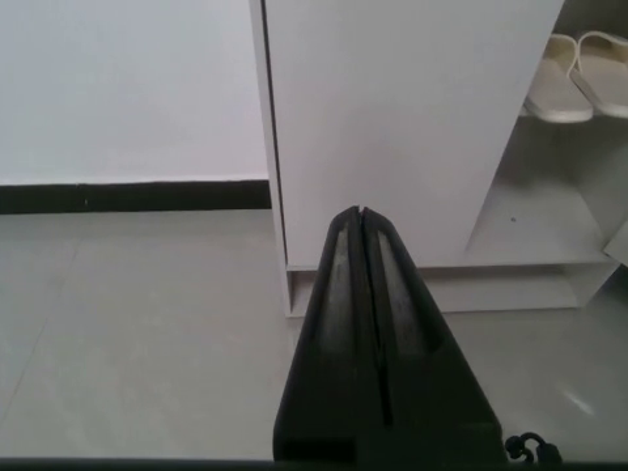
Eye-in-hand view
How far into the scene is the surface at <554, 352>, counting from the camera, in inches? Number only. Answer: 24.7
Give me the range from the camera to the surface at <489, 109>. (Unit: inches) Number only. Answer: 15.1
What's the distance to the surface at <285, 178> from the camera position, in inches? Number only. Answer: 17.1
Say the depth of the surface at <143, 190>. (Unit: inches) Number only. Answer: 28.6
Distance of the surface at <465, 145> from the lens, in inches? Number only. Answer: 16.2
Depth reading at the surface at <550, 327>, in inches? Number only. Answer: 25.7
